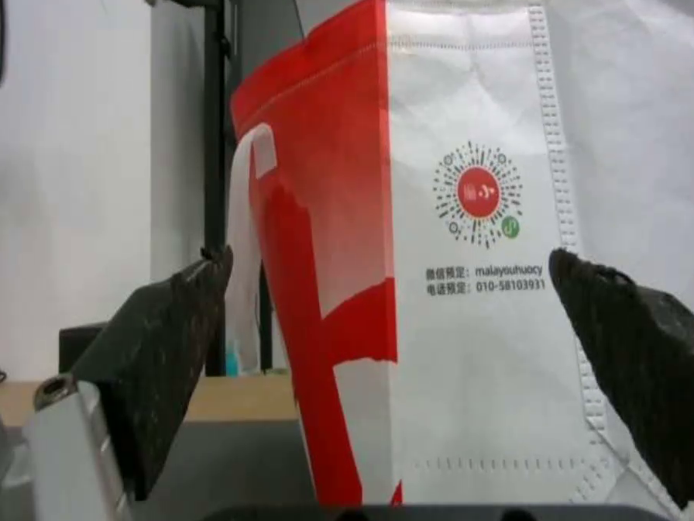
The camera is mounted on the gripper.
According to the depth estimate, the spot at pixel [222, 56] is 101.0 cm from the camera.
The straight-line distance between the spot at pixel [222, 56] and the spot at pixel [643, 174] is 101.9 cm.
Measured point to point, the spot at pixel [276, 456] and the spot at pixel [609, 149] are 41.1 cm apart.
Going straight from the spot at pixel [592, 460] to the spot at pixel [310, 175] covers 19.2 cm.
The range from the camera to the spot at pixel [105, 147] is 87.6 cm.
